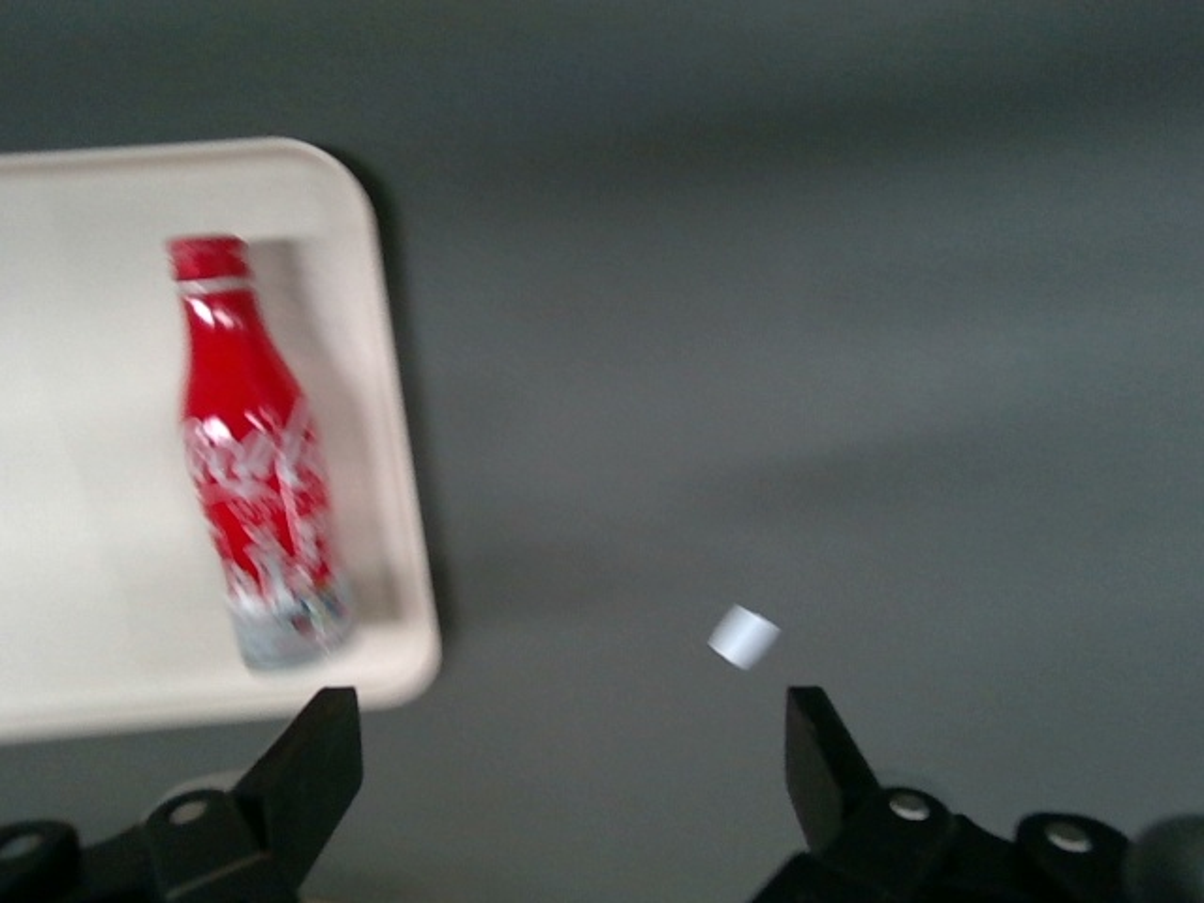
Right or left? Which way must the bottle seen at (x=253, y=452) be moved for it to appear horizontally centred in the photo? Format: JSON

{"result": "right"}

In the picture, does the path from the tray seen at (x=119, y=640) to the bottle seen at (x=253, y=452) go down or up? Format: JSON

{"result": "up"}

